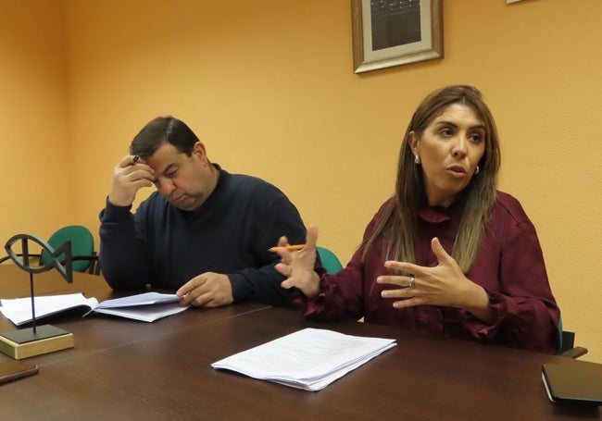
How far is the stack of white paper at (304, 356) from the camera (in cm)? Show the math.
Opposite edges: (211, 365), (396, 343)
Physical size ≈ 35.7 cm
Apparent size = √((396 − 211)² + (365 − 343)²) = 186 px
Focal length ≈ 520 px
Depth = focal length × physical size ÷ apparent size = 520 × 35.7 ÷ 186 = 99.8 cm
